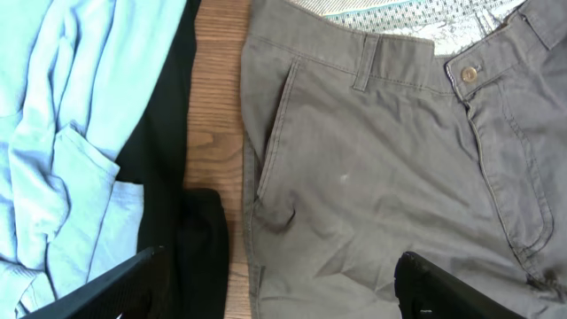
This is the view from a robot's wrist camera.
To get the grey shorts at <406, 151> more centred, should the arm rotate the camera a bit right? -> yes
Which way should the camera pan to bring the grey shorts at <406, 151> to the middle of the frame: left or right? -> right
